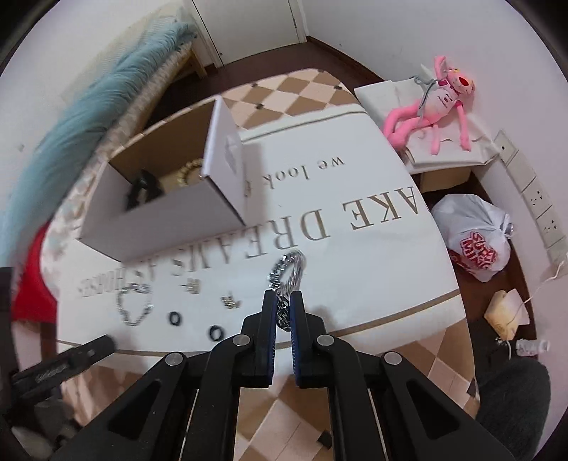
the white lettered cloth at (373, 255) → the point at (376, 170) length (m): 0.087
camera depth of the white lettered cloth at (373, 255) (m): 0.157
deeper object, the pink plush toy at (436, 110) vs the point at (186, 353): pink plush toy at (436, 110)
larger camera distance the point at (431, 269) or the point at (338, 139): point at (338, 139)
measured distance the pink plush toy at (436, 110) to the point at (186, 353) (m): 0.798
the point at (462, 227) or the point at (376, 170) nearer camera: point at (376, 170)
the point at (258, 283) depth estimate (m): 0.169
